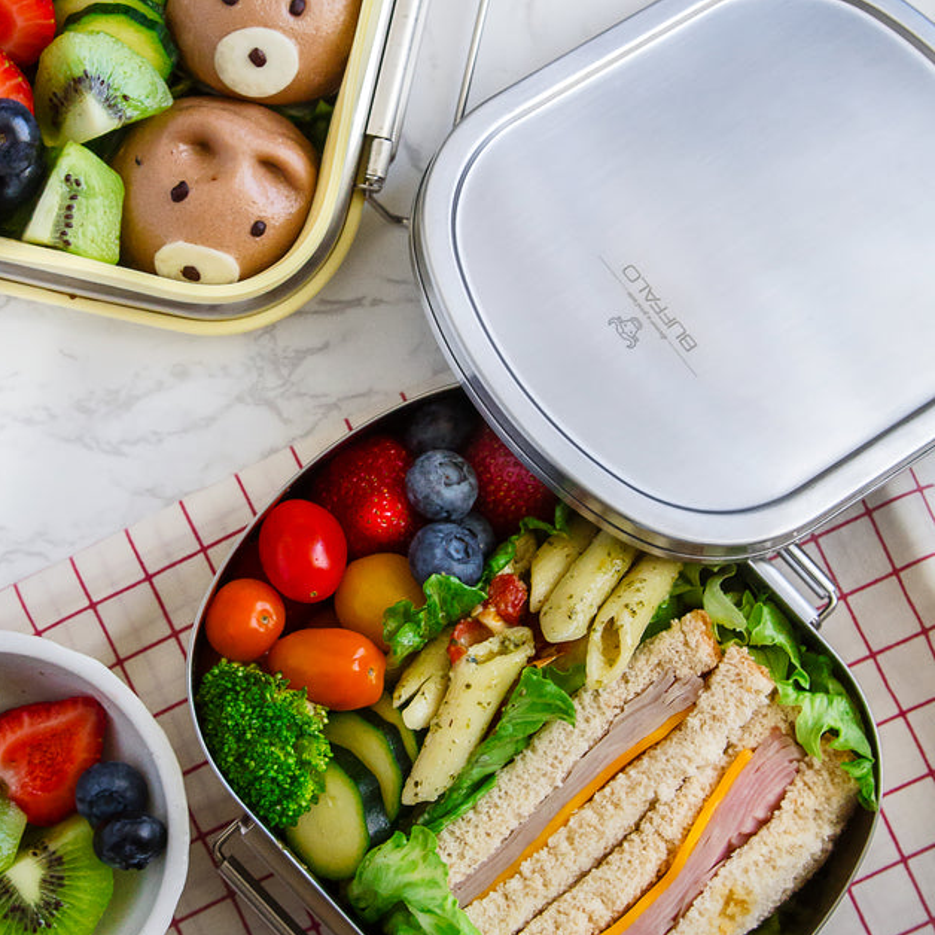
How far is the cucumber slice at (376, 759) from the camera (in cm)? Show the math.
Opposite edges: (329, 714), (400, 802)
True size: about 2.6 cm
Apparent size = sqrt((400 - 329)^2 + (802 - 714)^2) = 113 px
Focal length: about 2990 px
Depth = focal length * true size / apparent size = 2990 * 2.6 / 113 = 68.8 cm
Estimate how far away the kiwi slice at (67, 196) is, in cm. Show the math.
Opposite edges: (81, 145), (54, 247)
True size: about 2.4 cm
Apparent size = sqrt((81 - 54)^2 + (247 - 145)^2) = 106 px
Depth = focal length * true size / apparent size = 2990 * 2.4 / 106 = 67.7 cm
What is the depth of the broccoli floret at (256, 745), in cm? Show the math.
Opposite edges: (268, 672), (268, 827)
True size: about 3.4 cm
Apparent size = 827 - 672 = 155 px
Depth = focal length * true size / apparent size = 2990 * 3.4 / 155 = 65.6 cm
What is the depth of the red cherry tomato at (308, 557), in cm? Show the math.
Opposite edges: (302, 499), (303, 602)
True size: about 2.3 cm
Apparent size = sqrt((303 - 302)^2 + (602 - 499)^2) = 103 px
Depth = focal length * true size / apparent size = 2990 * 2.3 / 103 = 66.8 cm
